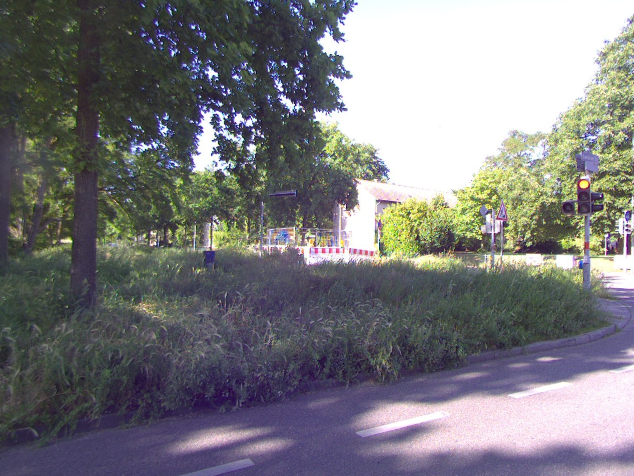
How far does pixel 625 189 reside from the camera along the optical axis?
28.7m

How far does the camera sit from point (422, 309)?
6.86 m

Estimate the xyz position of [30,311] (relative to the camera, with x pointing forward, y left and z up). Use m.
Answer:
(5.77, 3.62, -0.89)

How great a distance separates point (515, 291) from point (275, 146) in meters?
4.69

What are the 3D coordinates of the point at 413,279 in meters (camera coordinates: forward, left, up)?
(9.13, -1.97, -0.81)

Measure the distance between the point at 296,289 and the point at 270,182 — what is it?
79.5 feet

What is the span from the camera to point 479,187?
4138 cm

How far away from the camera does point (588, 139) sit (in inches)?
1207

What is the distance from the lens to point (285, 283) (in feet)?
26.9

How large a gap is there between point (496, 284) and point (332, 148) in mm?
24703

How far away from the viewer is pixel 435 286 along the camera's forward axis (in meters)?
8.40

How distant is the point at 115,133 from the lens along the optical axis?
25.2 ft

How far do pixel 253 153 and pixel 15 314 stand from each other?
4101mm

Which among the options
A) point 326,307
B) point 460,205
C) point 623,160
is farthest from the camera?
point 460,205

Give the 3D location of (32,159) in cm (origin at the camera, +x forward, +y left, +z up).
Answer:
(1950, 1212, 323)

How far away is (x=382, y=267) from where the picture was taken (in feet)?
31.8

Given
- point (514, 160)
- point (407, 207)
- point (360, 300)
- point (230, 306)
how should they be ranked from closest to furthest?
point (230, 306) < point (360, 300) < point (407, 207) < point (514, 160)

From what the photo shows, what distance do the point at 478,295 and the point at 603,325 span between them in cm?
342

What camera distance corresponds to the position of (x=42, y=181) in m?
23.8

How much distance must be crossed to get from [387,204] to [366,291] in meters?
42.3

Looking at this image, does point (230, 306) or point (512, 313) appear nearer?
point (230, 306)

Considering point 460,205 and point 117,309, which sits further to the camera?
point 460,205

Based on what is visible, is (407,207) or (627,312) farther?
(407,207)
